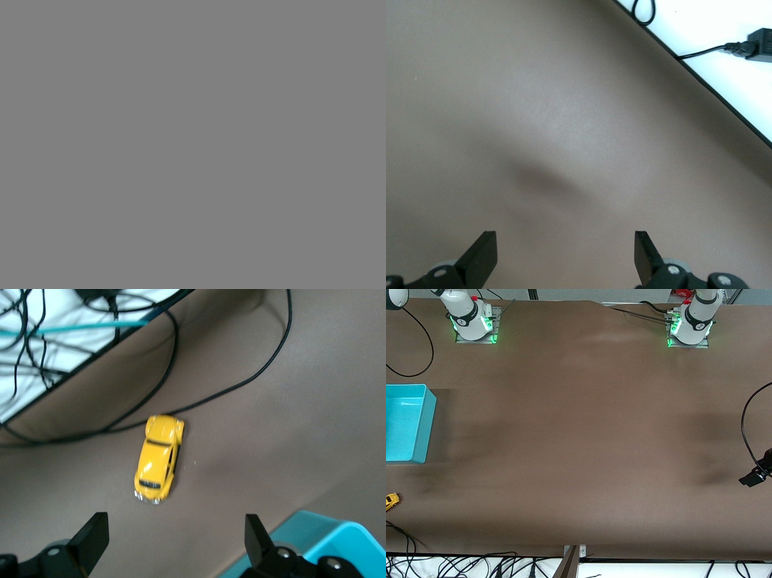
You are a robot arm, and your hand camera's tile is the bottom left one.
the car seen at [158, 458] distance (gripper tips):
12.7 centimetres
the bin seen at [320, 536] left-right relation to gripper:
right
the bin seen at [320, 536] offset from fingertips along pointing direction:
4.2 centimetres
